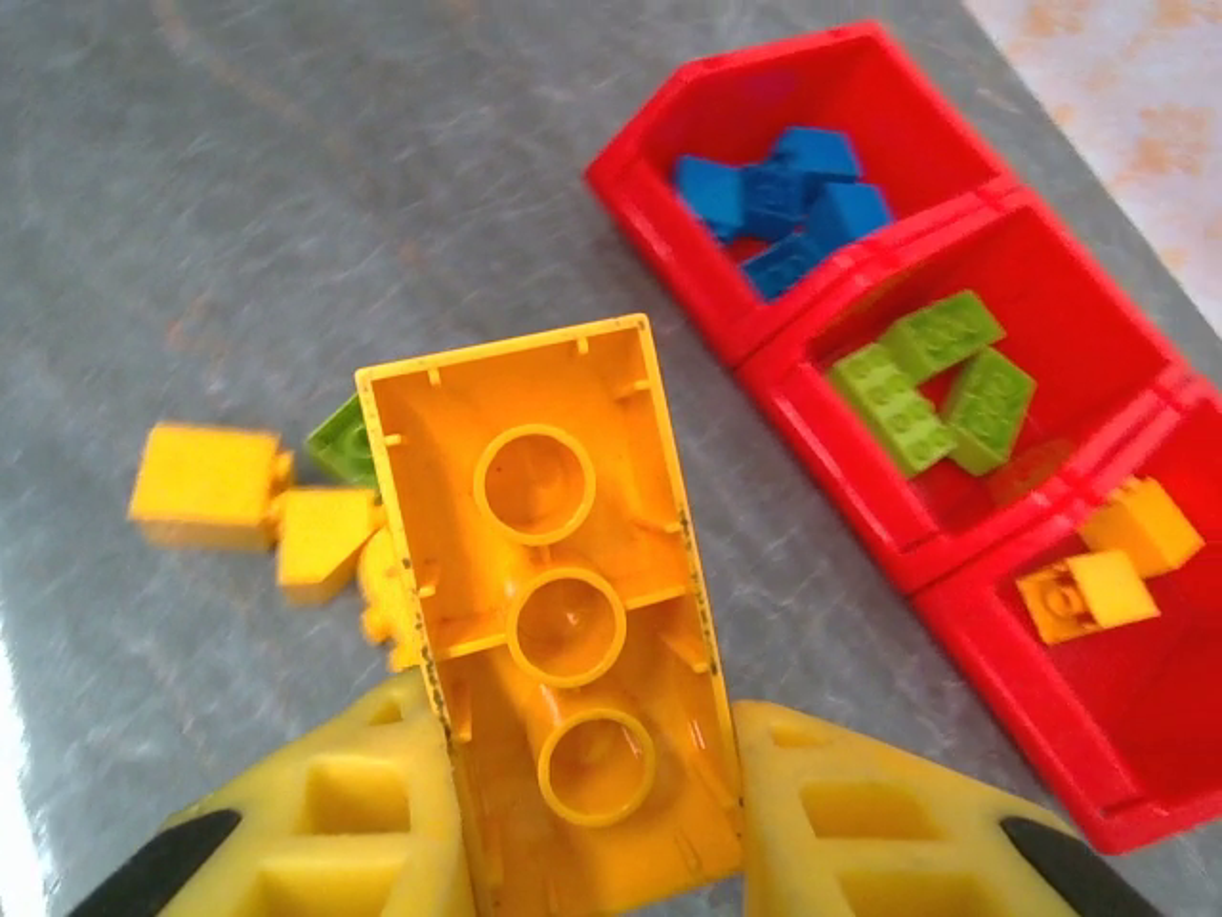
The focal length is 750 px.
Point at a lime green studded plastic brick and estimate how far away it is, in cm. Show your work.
Pixel: (905, 425)
Endpoints: (850, 356), (935, 461)
Apparent size = sqrt((935 - 850)^2 + (461 - 356)^2) = 135 px
True size: about 6.3 cm
Depth = focal length * true size / apparent size = 750 * 6.3 / 135 = 35.0 cm
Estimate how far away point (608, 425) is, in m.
0.092
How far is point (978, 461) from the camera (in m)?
0.364
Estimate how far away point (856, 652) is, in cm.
32.1
